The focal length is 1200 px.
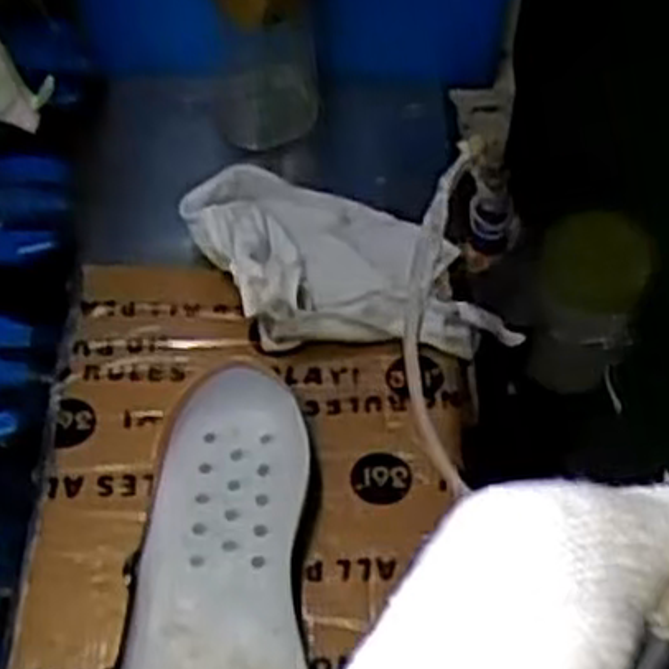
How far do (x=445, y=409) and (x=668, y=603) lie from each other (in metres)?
0.475

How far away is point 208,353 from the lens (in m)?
0.700

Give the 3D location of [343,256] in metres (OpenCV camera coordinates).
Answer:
(0.006, -0.047, 0.725)

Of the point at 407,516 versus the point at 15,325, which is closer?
the point at 407,516

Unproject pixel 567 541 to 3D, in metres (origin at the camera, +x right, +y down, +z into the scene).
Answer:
(0.040, 0.036, 0.205)

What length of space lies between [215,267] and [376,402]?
0.424 ft

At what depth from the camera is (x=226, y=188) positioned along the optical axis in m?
0.721

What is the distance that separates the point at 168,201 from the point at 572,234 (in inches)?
10.42

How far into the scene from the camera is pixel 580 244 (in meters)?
0.786

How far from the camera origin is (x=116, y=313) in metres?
0.707

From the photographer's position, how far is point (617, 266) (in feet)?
2.550

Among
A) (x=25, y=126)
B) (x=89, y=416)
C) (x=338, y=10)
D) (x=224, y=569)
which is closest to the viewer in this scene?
(x=224, y=569)

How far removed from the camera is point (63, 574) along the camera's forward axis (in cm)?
61.5

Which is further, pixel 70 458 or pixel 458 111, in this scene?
pixel 458 111

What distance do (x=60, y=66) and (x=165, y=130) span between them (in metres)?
0.112

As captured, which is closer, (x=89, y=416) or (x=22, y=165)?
(x=89, y=416)

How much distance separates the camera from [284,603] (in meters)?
0.590

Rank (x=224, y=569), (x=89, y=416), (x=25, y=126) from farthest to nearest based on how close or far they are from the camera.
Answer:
1. (x=25, y=126)
2. (x=89, y=416)
3. (x=224, y=569)

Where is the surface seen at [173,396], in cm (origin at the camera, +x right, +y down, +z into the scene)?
(-9.0, 3.5, 67.6)

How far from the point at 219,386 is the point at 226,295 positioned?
85mm

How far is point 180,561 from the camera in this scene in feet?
1.985

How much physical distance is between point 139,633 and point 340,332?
205 mm

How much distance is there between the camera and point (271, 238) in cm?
70.9
